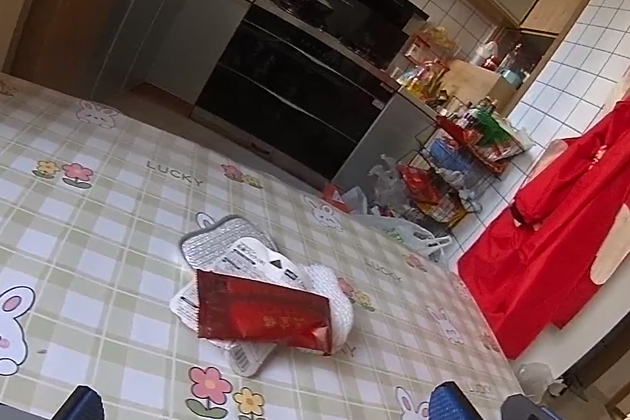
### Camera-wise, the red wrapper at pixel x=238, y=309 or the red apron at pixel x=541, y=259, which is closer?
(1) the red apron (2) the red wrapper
2

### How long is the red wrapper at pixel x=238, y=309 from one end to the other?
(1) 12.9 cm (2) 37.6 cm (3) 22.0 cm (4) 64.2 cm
1

